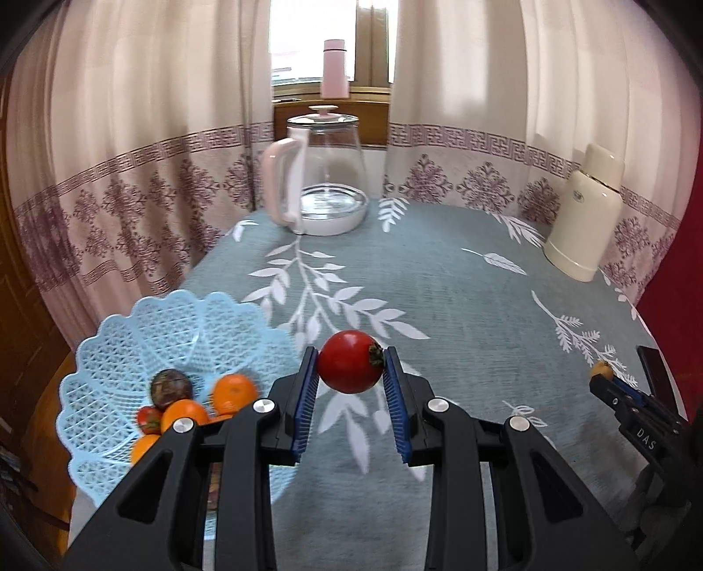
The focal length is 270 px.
Q1. If the gripper traveled in a straight line from the camera to each object, which trip would be longer, the pink handle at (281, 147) or the small red tomato at (350, 361)?
A1. the pink handle

Q2. Which side of the light blue lattice basket at (211, 337) do I nudge, right or left, so it ends up closer to the middle of the image?
A2. left

Q3. To stretch a string straight from the camera to one object, which needs the shorter string, the pink handle or the small red tomato at (350, 361)?
A3. the small red tomato

Q4. If the photo were flipped upside down, which of the small red tomato at (350, 361) or the pink handle would end up nearer the top edge?
A4. the small red tomato

